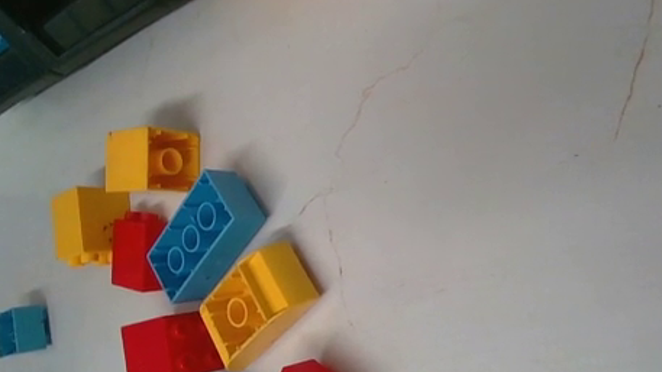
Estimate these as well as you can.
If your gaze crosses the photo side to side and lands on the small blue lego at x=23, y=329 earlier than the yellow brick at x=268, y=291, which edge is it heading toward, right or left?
right
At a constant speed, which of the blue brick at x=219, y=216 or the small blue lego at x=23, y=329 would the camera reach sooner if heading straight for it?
the blue brick
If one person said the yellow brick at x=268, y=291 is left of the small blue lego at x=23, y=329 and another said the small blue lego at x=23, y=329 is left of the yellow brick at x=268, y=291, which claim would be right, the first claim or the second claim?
the second claim
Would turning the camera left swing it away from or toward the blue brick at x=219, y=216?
toward
